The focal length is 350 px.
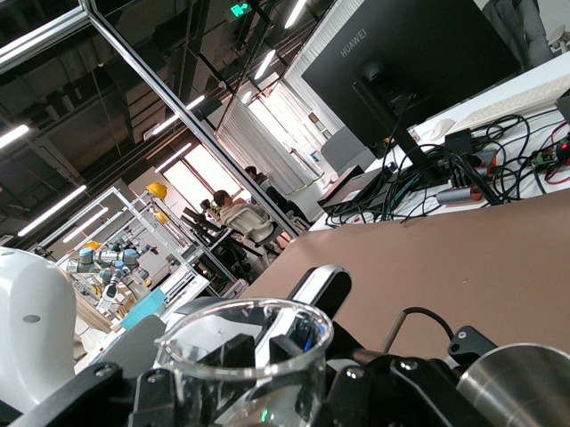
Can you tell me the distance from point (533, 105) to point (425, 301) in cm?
58.6

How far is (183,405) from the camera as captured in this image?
9.4 cm

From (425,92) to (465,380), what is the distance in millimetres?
808

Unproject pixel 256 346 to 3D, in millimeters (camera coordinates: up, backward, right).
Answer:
(-55, -143, -13)

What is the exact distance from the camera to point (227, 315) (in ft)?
0.482

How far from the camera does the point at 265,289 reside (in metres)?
1.162

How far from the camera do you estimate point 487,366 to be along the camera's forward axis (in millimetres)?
156

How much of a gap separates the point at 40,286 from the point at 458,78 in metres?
0.841

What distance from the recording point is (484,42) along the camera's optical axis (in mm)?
666

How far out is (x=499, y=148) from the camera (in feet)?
2.563

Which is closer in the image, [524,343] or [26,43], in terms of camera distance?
[524,343]

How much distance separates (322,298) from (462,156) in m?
0.580

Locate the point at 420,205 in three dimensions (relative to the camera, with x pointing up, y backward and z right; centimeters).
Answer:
(2.2, -83.4, 32.4)

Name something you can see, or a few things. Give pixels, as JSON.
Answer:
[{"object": "clear glass tumbler", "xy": [207, 378]}]

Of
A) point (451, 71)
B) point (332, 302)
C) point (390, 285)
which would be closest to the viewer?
point (332, 302)

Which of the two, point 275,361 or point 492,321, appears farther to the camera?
point 492,321

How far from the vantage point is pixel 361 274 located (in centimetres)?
76.4

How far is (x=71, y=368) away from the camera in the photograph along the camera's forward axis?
39.9 cm
